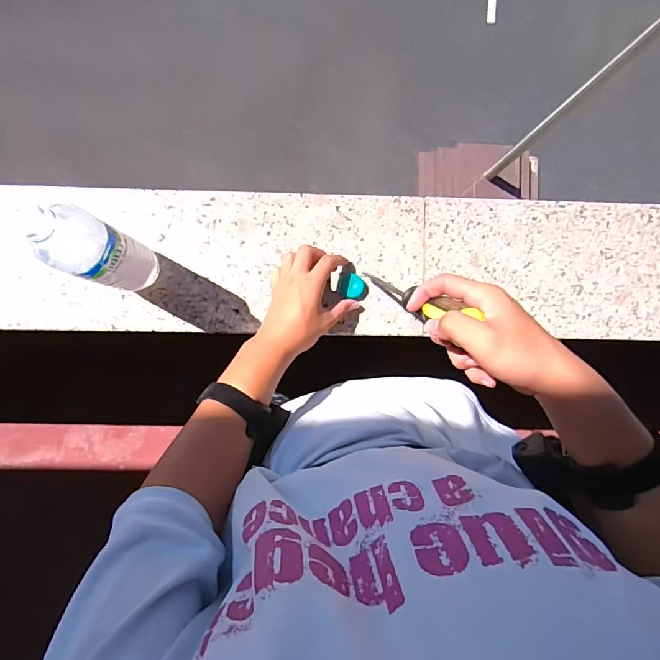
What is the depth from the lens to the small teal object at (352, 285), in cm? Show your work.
Edge pixels: (338, 287), (366, 287)
True size parallel to the image plane ≈ 3.7 cm
Size in the image = 366 − 338 = 28 px
Focal length ≈ 430 px
Depth = focal length × true size ÷ size in the image = 430 × 3.7 ÷ 28 = 56.8 cm
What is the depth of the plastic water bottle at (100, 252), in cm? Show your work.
Edge pixels: (29, 223), (158, 274)
True size parallel to the image plane ≈ 14.9 cm
Size in the image = √((158 − 29)² + (274 − 223)²) = 139 px
Depth = focal length × true size ÷ size in the image = 430 × 14.9 ÷ 139 = 46.1 cm
